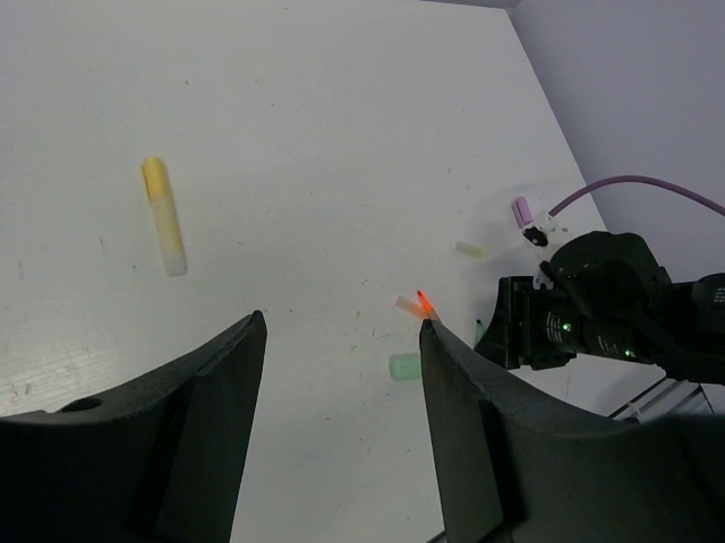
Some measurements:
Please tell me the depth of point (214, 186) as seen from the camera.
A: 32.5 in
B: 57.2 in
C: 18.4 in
C
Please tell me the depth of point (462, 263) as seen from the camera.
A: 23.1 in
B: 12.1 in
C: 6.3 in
A
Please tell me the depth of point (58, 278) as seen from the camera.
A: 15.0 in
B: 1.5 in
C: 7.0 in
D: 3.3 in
A
